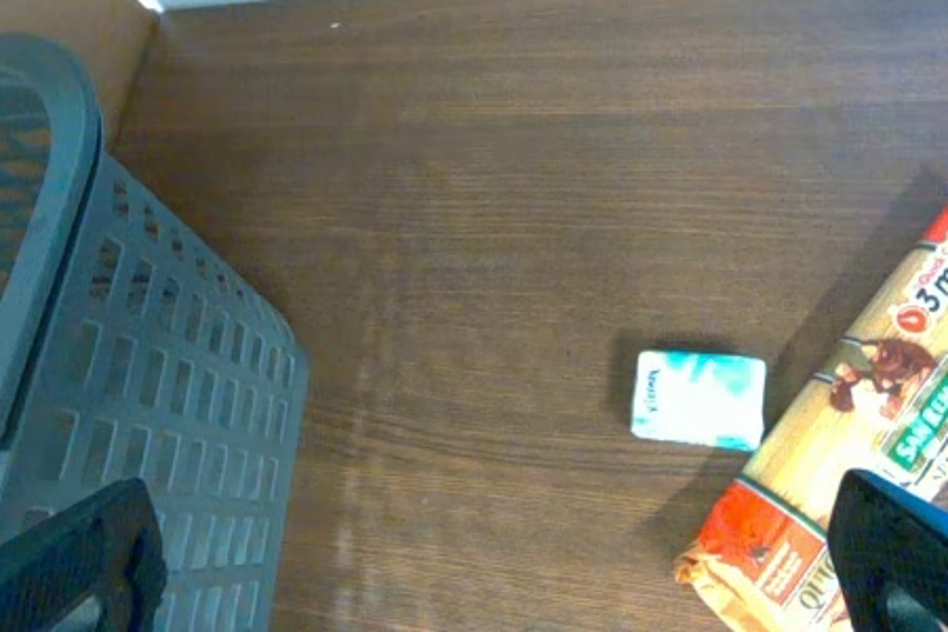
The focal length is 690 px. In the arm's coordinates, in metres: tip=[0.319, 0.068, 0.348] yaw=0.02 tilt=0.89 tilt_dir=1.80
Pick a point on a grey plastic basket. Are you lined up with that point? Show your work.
Grey plastic basket: at (129, 373)
Where the gripper would land if lowered straight down: (636, 553)
Offset right in the picture ~ -0.201 m
Offset up in the picture ~ 0.068 m
Picture right, in the arm's axes = (cos(yaw), sin(yaw)) = (cos(0.02), sin(0.02)) = (1.000, 0.020)
Picture up, in the arm's axes = (-sin(yaw), cos(yaw)) = (-0.020, 1.000)
Move = offset right * picture right + offset up * picture up = -0.201 * (1.000, 0.020) + 0.068 * (-0.020, 1.000) = (-0.202, 0.064) m
Target = tip + move = (0.319, 0.068) + (-0.202, 0.064) = (0.117, 0.132) m
Length of the move = sqrt((-0.202)**2 + 0.064**2) = 0.212 m
Lined up (within 0.02 m)? 0.212 >= 0.02, so no
